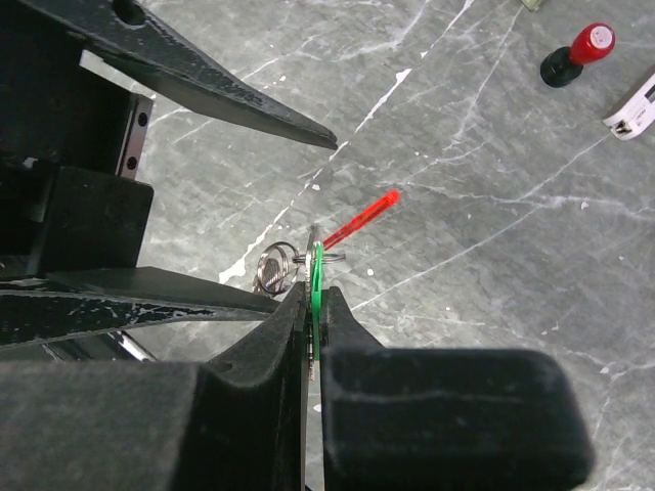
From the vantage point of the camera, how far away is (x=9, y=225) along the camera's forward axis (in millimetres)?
139

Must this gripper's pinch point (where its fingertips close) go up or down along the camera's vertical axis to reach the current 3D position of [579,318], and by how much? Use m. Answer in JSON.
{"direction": "down", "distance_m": 0.072}

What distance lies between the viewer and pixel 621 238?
471 millimetres

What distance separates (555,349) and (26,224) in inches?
19.78

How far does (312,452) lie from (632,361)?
54.6cm

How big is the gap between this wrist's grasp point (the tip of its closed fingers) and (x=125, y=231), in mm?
94

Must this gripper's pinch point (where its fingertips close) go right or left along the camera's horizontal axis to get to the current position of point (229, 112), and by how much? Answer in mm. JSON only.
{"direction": "left", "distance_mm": 37}

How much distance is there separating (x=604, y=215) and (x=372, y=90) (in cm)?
31.0

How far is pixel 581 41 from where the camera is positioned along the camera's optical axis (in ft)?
1.332

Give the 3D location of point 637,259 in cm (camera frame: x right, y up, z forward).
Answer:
(35.8, -2.0, 47.2)

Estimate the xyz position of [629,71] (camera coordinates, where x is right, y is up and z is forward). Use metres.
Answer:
(0.355, 0.206, 0.479)

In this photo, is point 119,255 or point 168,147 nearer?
point 119,255

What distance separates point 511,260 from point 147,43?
435 mm

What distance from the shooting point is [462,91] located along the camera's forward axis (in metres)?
0.464

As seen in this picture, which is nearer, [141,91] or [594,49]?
[594,49]

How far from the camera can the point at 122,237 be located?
0.172 m

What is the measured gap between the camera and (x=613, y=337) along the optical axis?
18.39 inches

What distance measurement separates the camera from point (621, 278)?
470mm

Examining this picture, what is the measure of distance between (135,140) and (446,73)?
15.52 inches

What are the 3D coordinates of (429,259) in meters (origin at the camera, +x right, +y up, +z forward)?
(0.106, -0.019, 0.455)

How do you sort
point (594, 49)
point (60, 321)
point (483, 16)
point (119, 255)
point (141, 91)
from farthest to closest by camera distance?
point (483, 16) → point (141, 91) → point (594, 49) → point (119, 255) → point (60, 321)

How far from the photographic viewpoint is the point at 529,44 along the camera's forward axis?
472mm

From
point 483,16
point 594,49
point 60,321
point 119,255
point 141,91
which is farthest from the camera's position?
point 483,16

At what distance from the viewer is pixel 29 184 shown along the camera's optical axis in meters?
0.140

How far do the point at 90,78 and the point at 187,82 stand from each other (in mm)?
42

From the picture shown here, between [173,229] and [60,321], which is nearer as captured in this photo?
[60,321]

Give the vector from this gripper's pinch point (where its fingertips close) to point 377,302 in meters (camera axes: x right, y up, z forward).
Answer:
(0.050, -0.050, 0.300)
